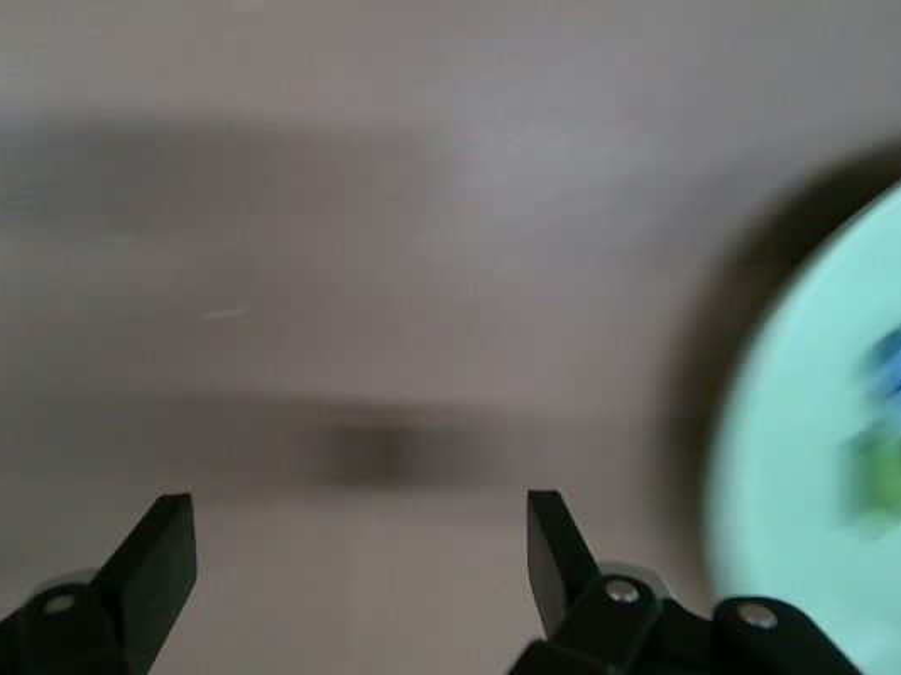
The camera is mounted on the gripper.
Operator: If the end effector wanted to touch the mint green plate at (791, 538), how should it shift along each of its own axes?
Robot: Right by 13.0 centimetres, then down by 2.6 centimetres, then forward by 3.0 centimetres
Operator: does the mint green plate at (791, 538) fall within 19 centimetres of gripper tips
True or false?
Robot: True
